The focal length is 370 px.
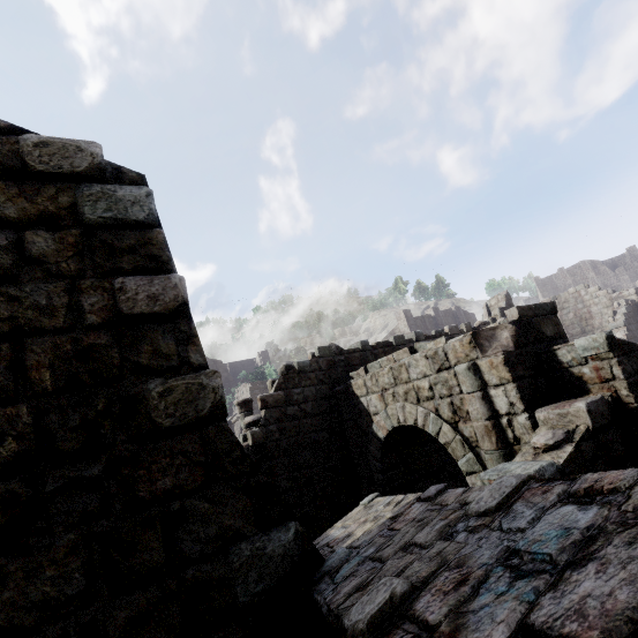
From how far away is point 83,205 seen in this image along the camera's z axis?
3234 mm

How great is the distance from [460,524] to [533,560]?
0.80 meters

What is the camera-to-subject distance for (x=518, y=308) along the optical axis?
6.75 m

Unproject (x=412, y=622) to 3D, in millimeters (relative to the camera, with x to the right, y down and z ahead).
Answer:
(397, 1289, 1581)

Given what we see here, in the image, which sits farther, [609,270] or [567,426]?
[609,270]

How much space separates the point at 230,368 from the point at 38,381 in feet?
197

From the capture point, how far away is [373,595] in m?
1.90

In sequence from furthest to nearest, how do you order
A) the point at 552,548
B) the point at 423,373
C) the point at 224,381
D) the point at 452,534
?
the point at 224,381
the point at 423,373
the point at 452,534
the point at 552,548

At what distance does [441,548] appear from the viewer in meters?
2.07

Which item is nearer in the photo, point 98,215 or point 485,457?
point 98,215

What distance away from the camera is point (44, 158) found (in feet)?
10.6

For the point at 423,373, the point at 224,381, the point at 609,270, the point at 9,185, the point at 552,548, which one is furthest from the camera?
the point at 609,270

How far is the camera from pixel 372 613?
1.74 m

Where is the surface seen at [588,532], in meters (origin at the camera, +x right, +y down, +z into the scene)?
(1.02, 0.81, 1.41)

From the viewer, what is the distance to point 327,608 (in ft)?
7.70

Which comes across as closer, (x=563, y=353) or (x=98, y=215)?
(x=98, y=215)

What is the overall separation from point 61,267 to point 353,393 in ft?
26.9

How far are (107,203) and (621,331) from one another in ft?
91.6

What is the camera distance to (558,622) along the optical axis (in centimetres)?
111

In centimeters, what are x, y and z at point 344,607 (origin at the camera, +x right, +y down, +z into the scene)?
(15, 167, 214)

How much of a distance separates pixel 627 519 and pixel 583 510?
0.24m

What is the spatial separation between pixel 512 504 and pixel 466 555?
1.36ft

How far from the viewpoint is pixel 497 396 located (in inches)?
250
